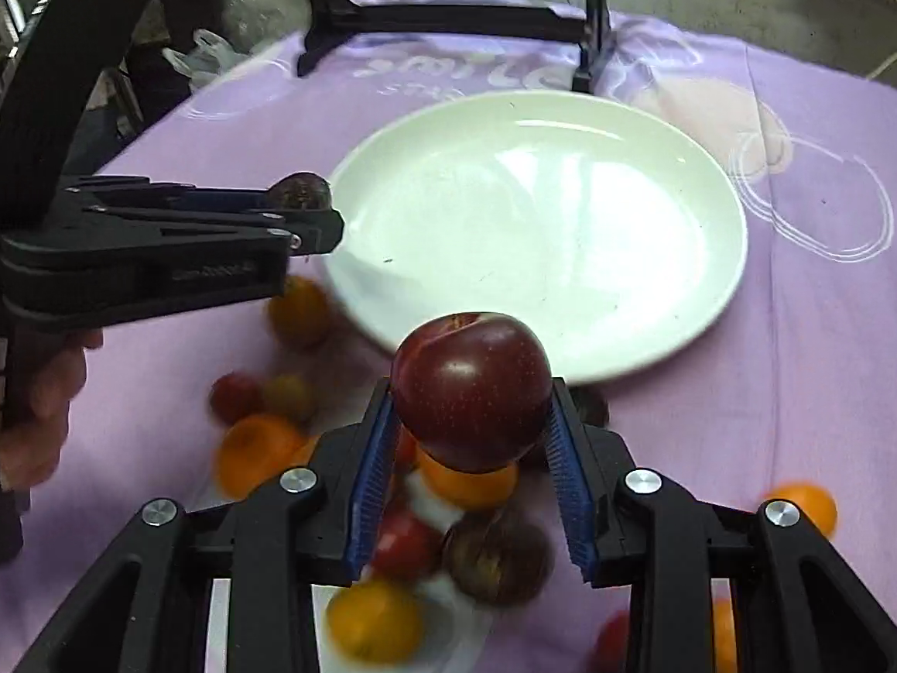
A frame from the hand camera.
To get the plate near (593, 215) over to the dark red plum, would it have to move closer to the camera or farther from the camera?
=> Closer
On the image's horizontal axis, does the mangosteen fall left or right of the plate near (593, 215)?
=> Left
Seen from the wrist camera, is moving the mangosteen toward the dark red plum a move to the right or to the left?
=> Right
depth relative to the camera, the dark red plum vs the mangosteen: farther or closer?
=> Closer
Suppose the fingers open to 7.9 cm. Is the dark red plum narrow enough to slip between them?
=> Yes
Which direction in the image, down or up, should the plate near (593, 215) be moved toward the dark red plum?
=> Down
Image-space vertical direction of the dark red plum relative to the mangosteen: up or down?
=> Down
